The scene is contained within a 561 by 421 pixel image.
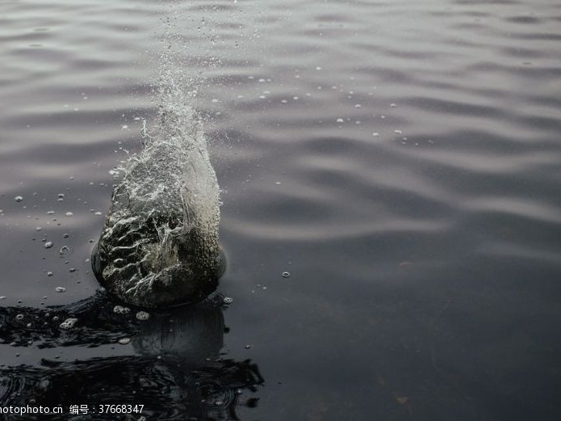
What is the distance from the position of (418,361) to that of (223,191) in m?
2.30

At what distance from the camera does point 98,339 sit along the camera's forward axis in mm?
4031

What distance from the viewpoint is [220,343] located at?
13.3ft

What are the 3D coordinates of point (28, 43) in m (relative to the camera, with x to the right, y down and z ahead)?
(-3.37, -2.24, 8.56)

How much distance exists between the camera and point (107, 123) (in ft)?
21.3

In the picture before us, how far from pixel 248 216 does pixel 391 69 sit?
332cm

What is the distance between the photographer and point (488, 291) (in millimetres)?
4537

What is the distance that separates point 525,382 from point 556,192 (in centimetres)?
227

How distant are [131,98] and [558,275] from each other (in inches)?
178

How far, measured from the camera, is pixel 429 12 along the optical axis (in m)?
9.47

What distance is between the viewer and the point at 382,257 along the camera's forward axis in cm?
482

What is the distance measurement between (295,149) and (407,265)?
1.84m

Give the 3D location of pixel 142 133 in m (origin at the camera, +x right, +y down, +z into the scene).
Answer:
(-1.32, -0.73, 6.16)

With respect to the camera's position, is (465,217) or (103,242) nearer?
(103,242)

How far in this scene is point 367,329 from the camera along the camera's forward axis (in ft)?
13.8

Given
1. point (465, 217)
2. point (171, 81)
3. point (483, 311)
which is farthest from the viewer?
point (171, 81)

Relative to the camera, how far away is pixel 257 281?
4544mm

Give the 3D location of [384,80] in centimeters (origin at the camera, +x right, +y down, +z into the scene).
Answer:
(118, -147, 733)

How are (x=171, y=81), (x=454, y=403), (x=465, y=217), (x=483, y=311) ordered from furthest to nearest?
(x=171, y=81) → (x=465, y=217) → (x=483, y=311) → (x=454, y=403)

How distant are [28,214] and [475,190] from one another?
3.73 metres

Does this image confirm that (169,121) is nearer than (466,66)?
Yes

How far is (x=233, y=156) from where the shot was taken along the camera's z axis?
598 cm

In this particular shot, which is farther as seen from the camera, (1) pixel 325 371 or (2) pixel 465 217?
(2) pixel 465 217
